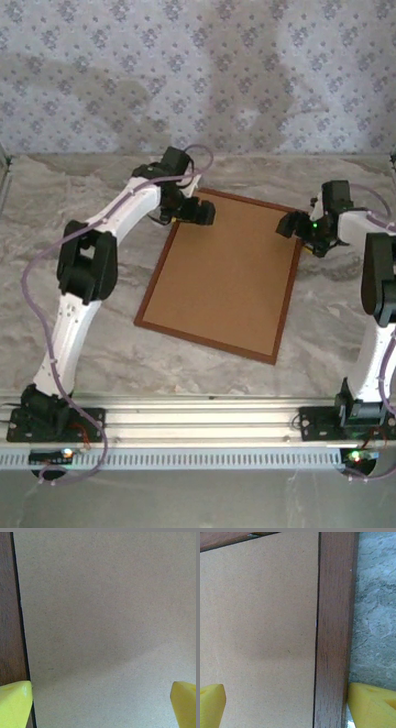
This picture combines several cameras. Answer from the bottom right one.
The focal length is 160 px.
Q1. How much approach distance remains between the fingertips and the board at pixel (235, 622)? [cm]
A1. 4.9

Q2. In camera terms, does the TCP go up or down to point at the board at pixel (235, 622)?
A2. up

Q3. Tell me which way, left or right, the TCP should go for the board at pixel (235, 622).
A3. left

